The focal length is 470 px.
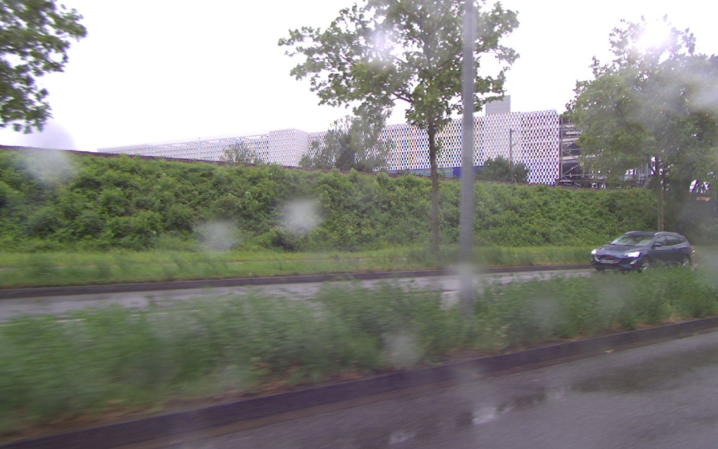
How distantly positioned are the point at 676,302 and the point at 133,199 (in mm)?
25403

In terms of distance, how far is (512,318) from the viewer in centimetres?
544

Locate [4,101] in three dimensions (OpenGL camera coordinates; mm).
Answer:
(-9708, 3227, -12949)

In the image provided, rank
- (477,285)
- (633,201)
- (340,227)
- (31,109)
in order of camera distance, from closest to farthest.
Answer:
(477,285)
(31,109)
(340,227)
(633,201)

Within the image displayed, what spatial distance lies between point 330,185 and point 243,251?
14064 mm

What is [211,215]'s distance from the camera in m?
26.7

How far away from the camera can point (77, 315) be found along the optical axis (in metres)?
10.4

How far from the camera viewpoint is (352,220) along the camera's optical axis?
99.2 ft

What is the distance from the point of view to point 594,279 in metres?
7.14

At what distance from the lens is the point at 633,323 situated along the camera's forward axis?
21.8ft

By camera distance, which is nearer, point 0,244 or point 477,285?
point 477,285

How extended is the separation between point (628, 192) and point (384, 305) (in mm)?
57997

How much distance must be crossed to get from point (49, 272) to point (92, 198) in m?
16.3

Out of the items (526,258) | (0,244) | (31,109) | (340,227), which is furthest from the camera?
(340,227)

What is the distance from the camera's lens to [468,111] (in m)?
6.00

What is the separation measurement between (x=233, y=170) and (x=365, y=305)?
1123 inches

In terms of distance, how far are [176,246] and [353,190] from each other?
14050mm

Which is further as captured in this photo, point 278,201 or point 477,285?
point 278,201

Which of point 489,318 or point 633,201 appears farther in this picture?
point 633,201

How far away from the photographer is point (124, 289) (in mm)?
10374

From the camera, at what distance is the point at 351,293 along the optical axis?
597 centimetres

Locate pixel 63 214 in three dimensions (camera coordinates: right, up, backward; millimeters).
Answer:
(-14310, 449, -22868)

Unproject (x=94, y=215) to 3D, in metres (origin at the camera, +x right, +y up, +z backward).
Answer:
(-12.67, 0.40, -22.65)
